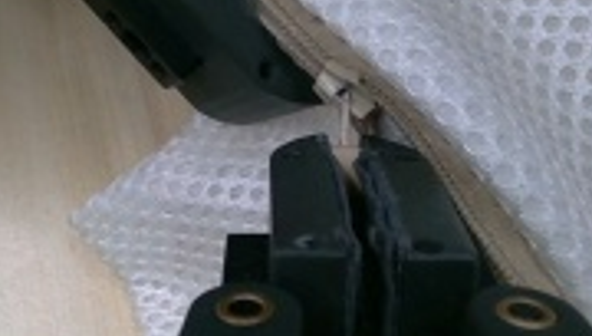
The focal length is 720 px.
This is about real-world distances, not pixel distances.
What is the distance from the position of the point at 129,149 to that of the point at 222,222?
48mm

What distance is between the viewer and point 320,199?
81 millimetres

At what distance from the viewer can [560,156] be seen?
0.10 metres

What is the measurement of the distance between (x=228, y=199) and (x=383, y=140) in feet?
0.10

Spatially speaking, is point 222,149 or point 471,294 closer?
point 471,294

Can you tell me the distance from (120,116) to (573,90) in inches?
3.94

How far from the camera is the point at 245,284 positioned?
0.07 metres

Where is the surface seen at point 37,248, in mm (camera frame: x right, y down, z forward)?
(-55, 17, 150)

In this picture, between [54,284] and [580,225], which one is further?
[54,284]

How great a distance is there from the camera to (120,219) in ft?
0.46

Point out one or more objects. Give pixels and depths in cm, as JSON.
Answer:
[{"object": "zipper track", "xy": [494, 225], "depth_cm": 9.2}]

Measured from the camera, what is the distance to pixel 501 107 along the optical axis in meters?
0.10

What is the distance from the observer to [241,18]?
111mm

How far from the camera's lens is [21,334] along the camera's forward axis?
14.1 cm

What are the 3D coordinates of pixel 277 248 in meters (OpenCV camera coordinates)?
(-0.002, 0.008, 0.072)

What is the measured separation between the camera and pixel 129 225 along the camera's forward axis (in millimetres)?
138

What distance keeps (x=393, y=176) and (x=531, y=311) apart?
0.02 meters

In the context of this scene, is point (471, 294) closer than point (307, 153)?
Yes
